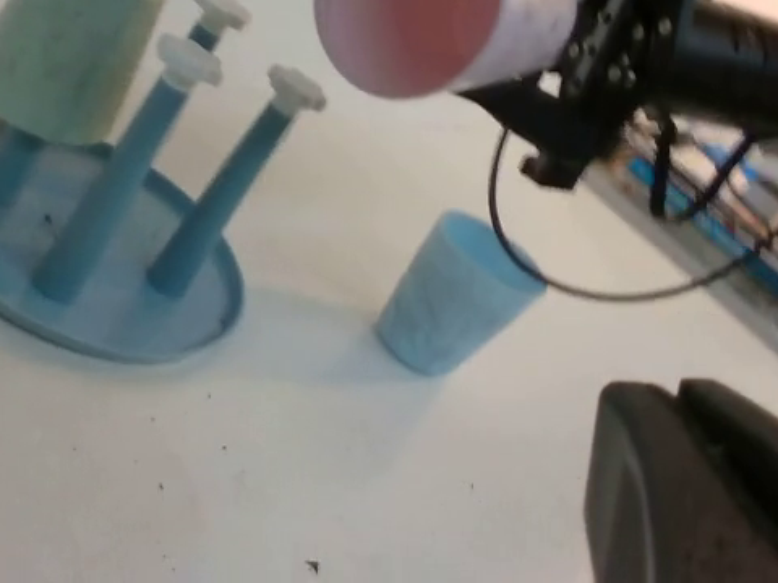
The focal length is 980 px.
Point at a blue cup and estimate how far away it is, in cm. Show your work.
Location: (462, 290)
Opposite edges: (390, 351), (500, 246)
Size in pixels = sqrt((500 - 390)**2 + (351 - 246)**2) = 152 px
True size ~ 9.9 cm
Depth = focal length * true size / size in pixels = 980 * 9.9 / 152 = 63.8 cm
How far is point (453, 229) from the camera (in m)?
0.62
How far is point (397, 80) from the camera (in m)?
0.34
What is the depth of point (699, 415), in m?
0.10
